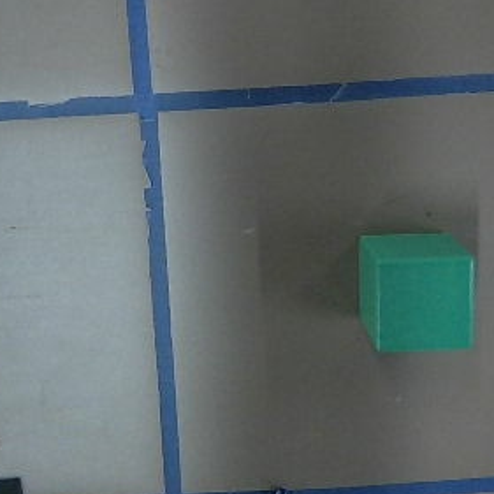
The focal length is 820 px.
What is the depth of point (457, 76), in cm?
43.5
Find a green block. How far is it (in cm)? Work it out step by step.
Position in the image: (417, 292)
Edge pixels: (416, 232), (416, 352)
Size in the image = 352 - 232 = 120 px
Actual size: about 6.5 cm
Distance = focal length * actual size / size in the image = 820 * 6.5 / 120 = 44.4 cm
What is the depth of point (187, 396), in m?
0.474
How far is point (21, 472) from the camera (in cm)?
48.5
